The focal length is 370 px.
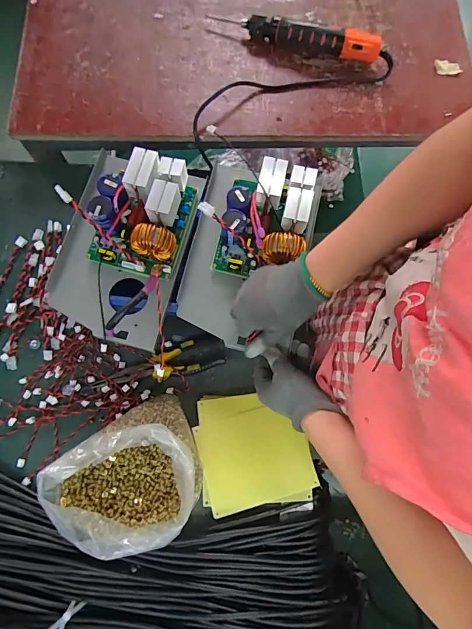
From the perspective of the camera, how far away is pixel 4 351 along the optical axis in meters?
0.567

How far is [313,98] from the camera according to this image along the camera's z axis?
24.77 inches

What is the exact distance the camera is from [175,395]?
563mm

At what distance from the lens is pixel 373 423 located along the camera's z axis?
10.61 inches

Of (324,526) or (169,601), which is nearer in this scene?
(169,601)

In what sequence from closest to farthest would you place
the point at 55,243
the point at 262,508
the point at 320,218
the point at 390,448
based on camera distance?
the point at 390,448
the point at 262,508
the point at 55,243
the point at 320,218

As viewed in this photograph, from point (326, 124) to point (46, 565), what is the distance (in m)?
0.780

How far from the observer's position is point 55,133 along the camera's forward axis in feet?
1.967

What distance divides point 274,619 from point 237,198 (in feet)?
1.801

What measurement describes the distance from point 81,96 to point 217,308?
441 mm

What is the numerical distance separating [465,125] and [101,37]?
2.089 feet

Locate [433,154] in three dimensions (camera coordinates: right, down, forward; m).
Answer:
(0.175, -0.142, 0.325)

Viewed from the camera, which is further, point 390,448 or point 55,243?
point 55,243

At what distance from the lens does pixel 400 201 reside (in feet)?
1.141

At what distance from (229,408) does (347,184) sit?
819 mm

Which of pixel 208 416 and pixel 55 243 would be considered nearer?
pixel 208 416

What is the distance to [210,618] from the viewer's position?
47.1 cm

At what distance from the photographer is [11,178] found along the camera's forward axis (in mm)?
638

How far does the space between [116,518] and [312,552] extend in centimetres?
27.5

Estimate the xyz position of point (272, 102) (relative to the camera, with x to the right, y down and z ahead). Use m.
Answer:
(0.062, -0.359, 0.621)

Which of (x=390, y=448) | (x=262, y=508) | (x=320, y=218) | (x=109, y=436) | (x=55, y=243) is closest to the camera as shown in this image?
(x=390, y=448)

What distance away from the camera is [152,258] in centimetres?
51.2

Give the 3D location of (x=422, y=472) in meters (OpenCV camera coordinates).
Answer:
(0.108, 0.091, 0.212)
